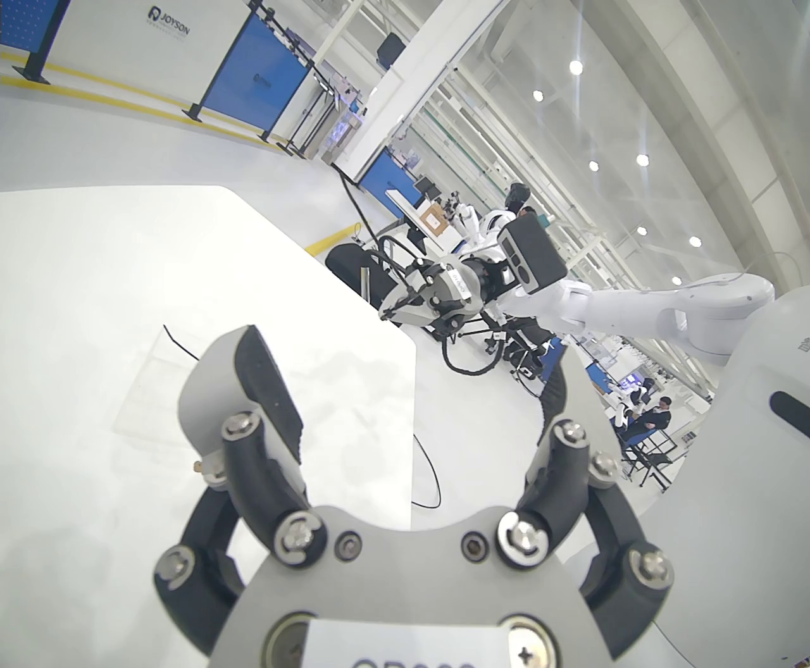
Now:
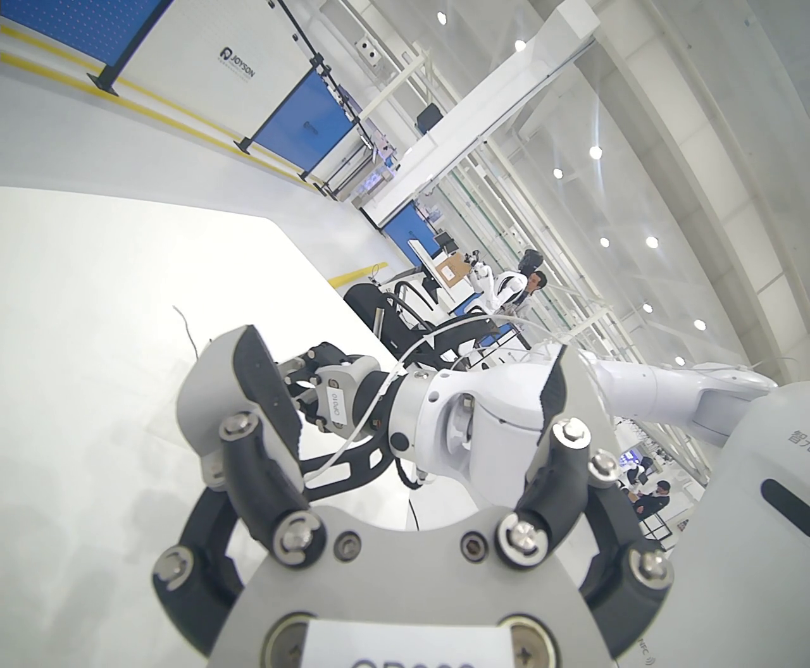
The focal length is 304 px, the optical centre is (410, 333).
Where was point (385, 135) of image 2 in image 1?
[346, 76]
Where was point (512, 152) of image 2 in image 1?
[487, 78]
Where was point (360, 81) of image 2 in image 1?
[309, 20]
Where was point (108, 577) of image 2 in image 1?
[96, 585]
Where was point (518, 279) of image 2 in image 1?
[506, 217]
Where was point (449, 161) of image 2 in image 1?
[419, 97]
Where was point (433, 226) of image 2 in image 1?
[412, 172]
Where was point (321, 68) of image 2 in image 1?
[263, 12]
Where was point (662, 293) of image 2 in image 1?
[656, 213]
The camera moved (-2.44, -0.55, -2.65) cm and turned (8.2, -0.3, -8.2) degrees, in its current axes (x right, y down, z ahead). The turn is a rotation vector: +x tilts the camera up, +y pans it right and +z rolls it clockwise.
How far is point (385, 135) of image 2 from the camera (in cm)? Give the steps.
In image 1: (346, 76)
Lens distortion: too large to triangulate
Depth by eye ≈ 493.2 cm
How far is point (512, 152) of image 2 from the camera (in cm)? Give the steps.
In image 1: (487, 78)
Lens distortion: too large to triangulate
Depth by eye ≈ 515.5 cm
